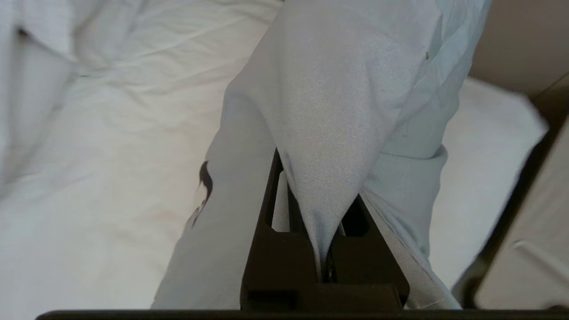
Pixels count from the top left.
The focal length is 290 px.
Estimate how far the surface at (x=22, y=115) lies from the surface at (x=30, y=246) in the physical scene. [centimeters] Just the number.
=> 32.2
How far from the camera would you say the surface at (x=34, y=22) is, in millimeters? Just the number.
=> 609
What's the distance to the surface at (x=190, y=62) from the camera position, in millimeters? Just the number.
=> 710
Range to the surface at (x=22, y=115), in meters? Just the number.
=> 0.706
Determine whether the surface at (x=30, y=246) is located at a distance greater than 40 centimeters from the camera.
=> Yes
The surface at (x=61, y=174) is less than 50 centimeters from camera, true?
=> No
